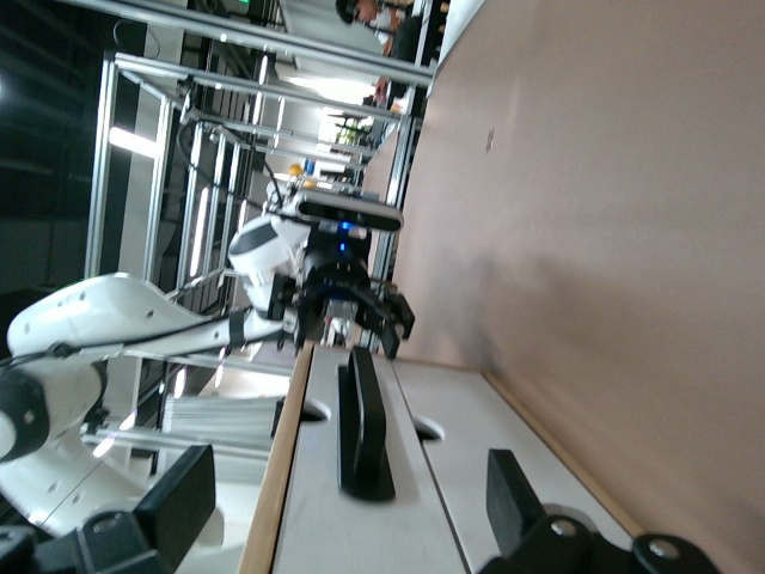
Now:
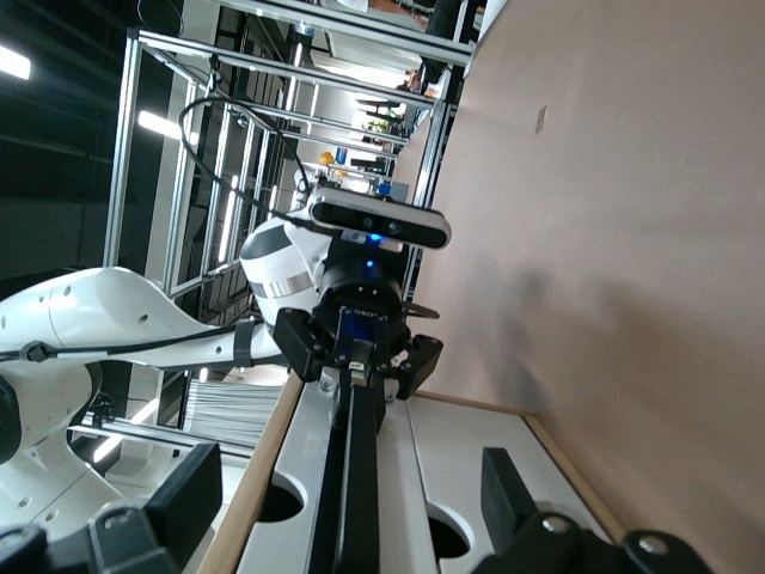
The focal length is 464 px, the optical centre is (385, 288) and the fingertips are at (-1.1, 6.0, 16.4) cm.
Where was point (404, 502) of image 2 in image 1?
[396, 421]
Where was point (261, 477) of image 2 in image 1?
[297, 401]
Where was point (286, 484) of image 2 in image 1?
[313, 410]
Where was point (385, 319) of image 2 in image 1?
[359, 288]
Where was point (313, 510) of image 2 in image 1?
[336, 419]
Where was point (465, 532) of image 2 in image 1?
[439, 434]
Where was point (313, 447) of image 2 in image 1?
[329, 385]
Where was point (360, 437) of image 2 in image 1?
[364, 370]
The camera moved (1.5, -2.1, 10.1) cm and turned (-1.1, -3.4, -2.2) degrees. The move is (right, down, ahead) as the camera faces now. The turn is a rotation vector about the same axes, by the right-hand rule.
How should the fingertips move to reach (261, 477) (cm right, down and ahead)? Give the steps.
Match in image 1: (297, 401)
Lens distortion: small
Without the rotation = (297, 401) rotated by (1.1, 3.4, 2.2) degrees = (322, 388)
Shift in y = 388 - 477 = -89 px
Pixels from centre = 388 - 288 = 100 px
Depth = (focal length * move down - pixels from centre * move ahead) / shift = (464 * (-2.1) - 100 * 10.1) / (-89) = (-974.4 - 1010) / (-89) = -1984.4 / (-89) = 22.3 cm
Right of the camera = (x - centre x) * depth / focal length = (261 - 385) * 22.3 / 464 = -6.0 cm
Down from the camera = (y - centre y) * depth / focal length = (477 - 288) * 22.3 / 464 = 9.1 cm
From the fingertips = (right, down, depth) - fingertips = (-6.0, 9.1, 22.3) - (-1.1, 6.0, 16.4) = (-4.9, 3.1, 5.9) cm
Between the fingers? no
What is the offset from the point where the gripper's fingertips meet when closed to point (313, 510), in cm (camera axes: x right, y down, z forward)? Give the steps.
Match in image 1: (336, 419)
Lens distortion: small
Without the rotation = (336, 419) rotated by (1.1, 3.4, 2.2) degrees = (359, 407)
Shift in y = 407 - 510 = -103 px
Pixels from centre = 407 - 288 = 119 px
Depth = (focal length * move down - pixels from centre * move ahead) / shift = (464 * (-2.1) - 119 * 10.1) / (-103) = (-974.4 - 1201.9) / (-103) = -2176.3 / (-103) = 21.1 cm
Right of the camera = (x - centre x) * depth / focal length = (313 - 385) * 21.1 / 464 = -3.3 cm
Down from the camera = (y - centre y) * depth / focal length = (510 - 288) * 21.1 / 464 = 10.1 cm
From the fingertips = (right, down, depth) - fingertips = (-3.3, 10.1, 21.1) - (-1.1, 6.0, 16.4) = (-2.2, 4.1, 4.7) cm
Between the fingers? no
